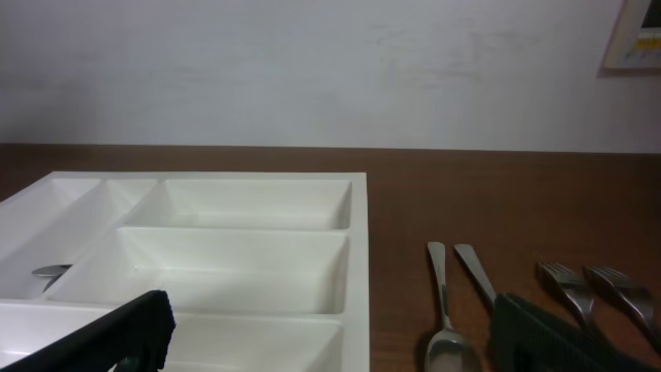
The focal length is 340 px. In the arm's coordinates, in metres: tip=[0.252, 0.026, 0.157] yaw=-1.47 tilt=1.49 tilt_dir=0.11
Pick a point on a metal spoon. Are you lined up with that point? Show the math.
Metal spoon: pixel (450, 355)
Spot straight below the gripper: below the picture
Gap right in the picture ≈ 0.089 m
Gap up in the picture ≈ 0.097 m
Picture right, in the arm's axes = (cos(yaw), sin(yaw)) = (cos(-1.47), sin(-1.47)) = (0.101, -0.995)
Picture up, in the arm's axes = (-sin(yaw), cos(yaw)) = (0.995, 0.101)
Move = gap right * picture right + gap up * picture up = 0.089 * (0.101, -0.995) + 0.097 * (0.995, 0.101) = (0.106, -0.079) m
New position = tip + move = (0.252, 0.026) + (0.106, -0.079) = (0.358, -0.053) m
Length of the move = sqrt(0.106^2 + (-0.079)^2) = 0.132 m
Lined up (within 0.02 m)? 0.132 >= 0.02, so no
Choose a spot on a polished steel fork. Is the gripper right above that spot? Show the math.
Polished steel fork: pixel (563, 282)
Spot straight below the gripper: below the picture
Gap right in the picture ≈ 0.211 m
Gap up in the picture ≈ 0.162 m
Picture right, in the arm's axes = (cos(yaw), sin(yaw)) = (cos(-1.47), sin(-1.47)) = (0.101, -0.995)
Picture up, in the arm's axes = (-sin(yaw), cos(yaw)) = (0.995, 0.101)
Move = gap right * picture right + gap up * picture up = 0.211 * (0.101, -0.995) + 0.162 * (0.995, 0.101) = (0.183, -0.194) m
New position = tip + move = (0.252, 0.026) + (0.183, -0.194) = (0.435, -0.168) m
Length of the move = sqrt(0.183^2 + (-0.194)^2) = 0.267 m
Lined up (within 0.02 m)? 0.267 >= 0.02, so no
